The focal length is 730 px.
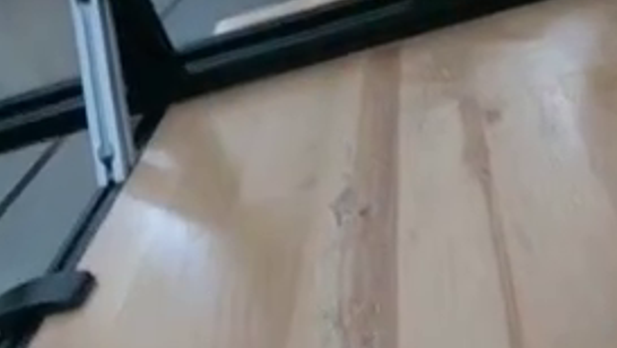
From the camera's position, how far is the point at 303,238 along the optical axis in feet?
1.173

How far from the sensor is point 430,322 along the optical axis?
27.3cm

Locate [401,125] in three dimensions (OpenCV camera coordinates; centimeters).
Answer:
(5.4, -2.7, 42.3)

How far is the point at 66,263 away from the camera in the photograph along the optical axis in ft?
1.389

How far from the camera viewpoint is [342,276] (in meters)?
0.318

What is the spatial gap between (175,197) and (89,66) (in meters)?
0.129

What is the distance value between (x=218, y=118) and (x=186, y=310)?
0.705ft

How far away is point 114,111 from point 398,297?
28.6cm

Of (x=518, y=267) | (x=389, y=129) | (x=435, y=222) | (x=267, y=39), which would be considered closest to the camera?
(x=518, y=267)

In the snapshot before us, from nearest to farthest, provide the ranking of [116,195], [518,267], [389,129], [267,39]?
[518,267] → [389,129] → [116,195] → [267,39]

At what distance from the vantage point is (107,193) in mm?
490

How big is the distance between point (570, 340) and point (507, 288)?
0.130 ft

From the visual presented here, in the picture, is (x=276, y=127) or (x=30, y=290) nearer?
(x=30, y=290)

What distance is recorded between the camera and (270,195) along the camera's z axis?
40.6 centimetres

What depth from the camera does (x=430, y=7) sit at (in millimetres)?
526

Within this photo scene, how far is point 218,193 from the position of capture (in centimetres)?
43.1

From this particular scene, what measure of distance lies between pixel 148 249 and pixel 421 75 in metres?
0.199

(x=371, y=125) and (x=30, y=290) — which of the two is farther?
(x=371, y=125)

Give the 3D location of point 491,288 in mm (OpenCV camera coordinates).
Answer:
(71, 44, 276)

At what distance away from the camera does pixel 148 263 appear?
0.390 m

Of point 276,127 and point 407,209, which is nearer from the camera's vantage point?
point 407,209

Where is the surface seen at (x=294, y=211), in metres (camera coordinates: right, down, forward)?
(-0.006, 0.020, 0.383)

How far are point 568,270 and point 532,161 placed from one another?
8.5 cm
